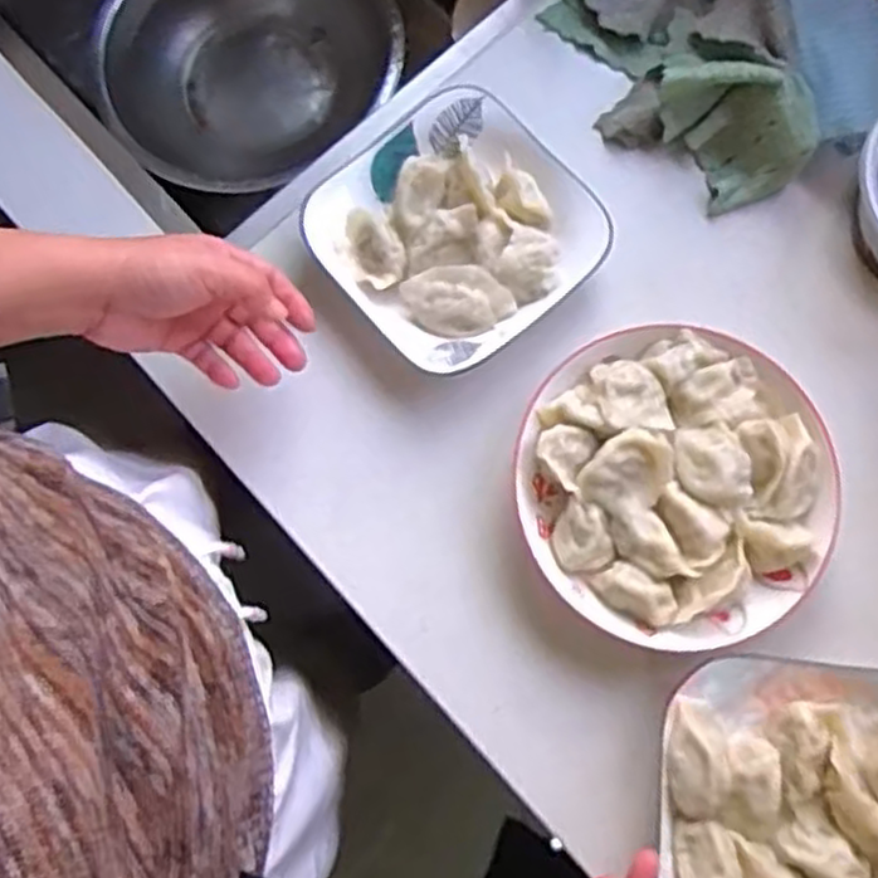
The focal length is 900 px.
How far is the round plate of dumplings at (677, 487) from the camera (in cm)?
57.1
